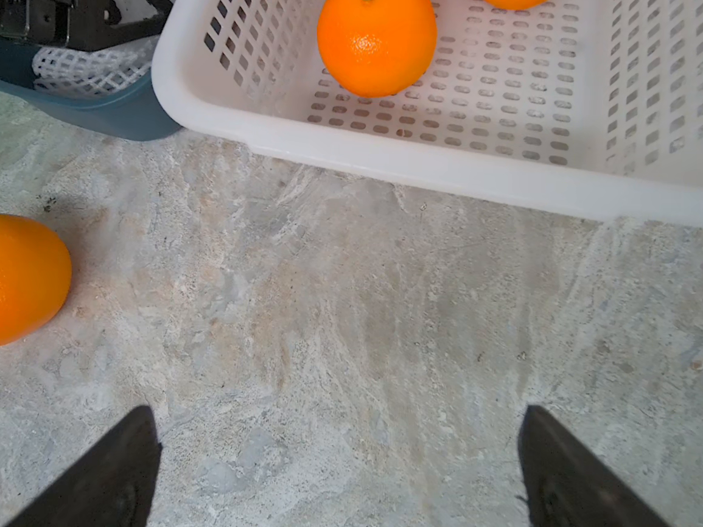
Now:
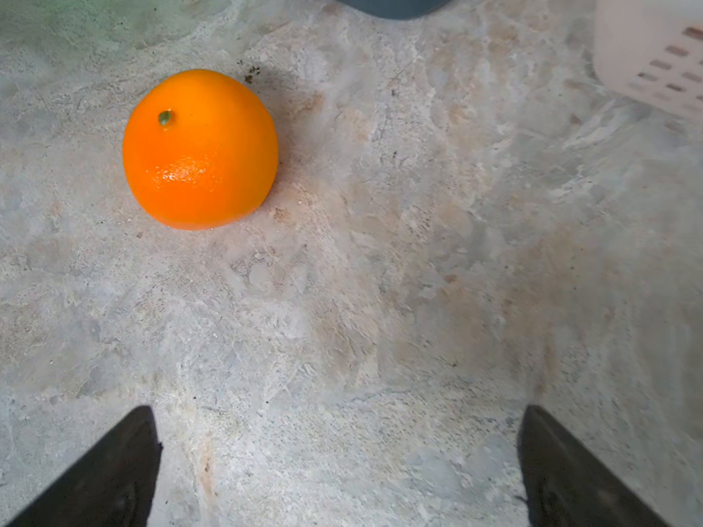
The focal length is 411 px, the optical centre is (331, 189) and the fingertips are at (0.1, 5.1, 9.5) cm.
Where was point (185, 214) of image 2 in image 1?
out of view
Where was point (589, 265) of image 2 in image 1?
[301, 281]
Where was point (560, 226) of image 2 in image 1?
[280, 260]
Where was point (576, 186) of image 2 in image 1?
[288, 229]
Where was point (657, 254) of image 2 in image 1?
[340, 261]
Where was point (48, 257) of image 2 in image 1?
out of view
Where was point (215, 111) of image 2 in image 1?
out of view
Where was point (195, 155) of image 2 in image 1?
out of view
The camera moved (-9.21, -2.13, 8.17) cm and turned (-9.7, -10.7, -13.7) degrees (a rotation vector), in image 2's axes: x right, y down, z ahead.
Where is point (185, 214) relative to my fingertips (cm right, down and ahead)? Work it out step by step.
Same point in image 1: out of view, so can't triangulate
Depth by eye ≈ 19.6 cm
Right of the camera = (x - centre x) × depth / focal length = (185 - 331) × 19.6 / 411 = -7.0 cm
Down from the camera = (y - centre y) × depth / focal length = (214 - 189) × 19.6 / 411 = 1.2 cm
From the fingertips = (right, down, depth) - fingertips = (-7.0, 1.2, 19.6) - (0.1, 5.1, 9.5) = (-7.1, -3.9, 10.1) cm
Would the fingertips close on that exact spot? no
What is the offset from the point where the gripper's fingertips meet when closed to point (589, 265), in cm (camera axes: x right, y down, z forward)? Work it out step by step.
Same point in image 1: (301, 281)
Lens distortion: small
Without the rotation = (301, 281) rotated by (9.7, 10.7, 13.7) degrees = (365, 210)
Shift in x = 365 - 589 = -224 px
Pixels from centre = 365 - 331 = 34 px
Depth = (focal length × move right - pixels from centre × move ahead) / shift = (411 × (-9.21) - 34 × 8.17) / (-224) = (-3785.31 - 277.78) / (-224) = -4063.09 / (-224) = 18.1 cm
Right of the camera ≈ 11.4 cm
Down from the camera ≈ 3.1 cm
From the fingertips = (right, down, depth) - fingertips = (11.4, 3.1, 18.1) - (0.1, 5.1, 9.5) = (11.3, -2.0, 8.6) cm
Would the fingertips close on that exact spot? no
